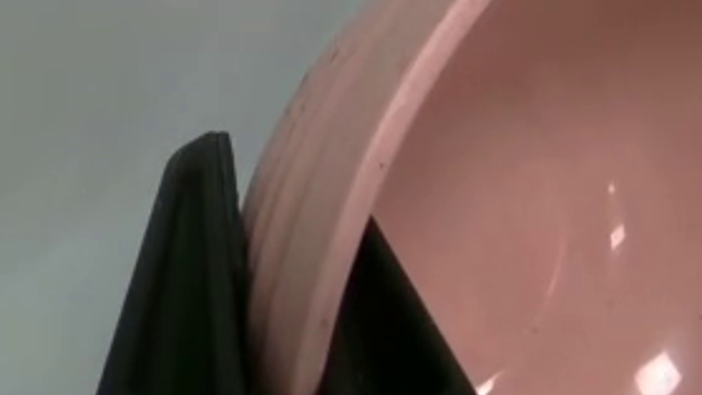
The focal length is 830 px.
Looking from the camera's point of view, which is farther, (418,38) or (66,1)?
(66,1)

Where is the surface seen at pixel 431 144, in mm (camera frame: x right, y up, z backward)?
(14, 9, -156)

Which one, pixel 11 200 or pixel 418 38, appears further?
pixel 11 200

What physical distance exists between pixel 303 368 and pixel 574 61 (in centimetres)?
9.5

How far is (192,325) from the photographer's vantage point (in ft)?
0.302

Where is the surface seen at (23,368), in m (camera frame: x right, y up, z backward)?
(-0.136, -0.072, -0.327)

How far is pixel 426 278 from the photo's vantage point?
168 mm

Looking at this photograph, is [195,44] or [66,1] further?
[195,44]

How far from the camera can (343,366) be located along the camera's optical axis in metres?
0.087

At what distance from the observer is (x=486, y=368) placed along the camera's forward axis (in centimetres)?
18.0

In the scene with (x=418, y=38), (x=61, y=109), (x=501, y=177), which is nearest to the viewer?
(x=418, y=38)

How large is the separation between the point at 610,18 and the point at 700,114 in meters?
0.032

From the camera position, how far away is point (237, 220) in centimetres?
10.8

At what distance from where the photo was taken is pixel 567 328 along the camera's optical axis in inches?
7.24

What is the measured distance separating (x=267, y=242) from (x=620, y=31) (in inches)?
3.35

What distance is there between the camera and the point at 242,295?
100mm

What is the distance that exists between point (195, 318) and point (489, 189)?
8.9 cm

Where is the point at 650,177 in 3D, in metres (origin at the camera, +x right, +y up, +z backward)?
(0.058, 0.004, -0.178)

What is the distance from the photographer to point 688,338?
185mm

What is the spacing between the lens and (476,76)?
15.2cm

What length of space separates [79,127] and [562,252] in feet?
0.472

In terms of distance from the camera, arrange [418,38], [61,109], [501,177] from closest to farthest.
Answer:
1. [418,38]
2. [501,177]
3. [61,109]
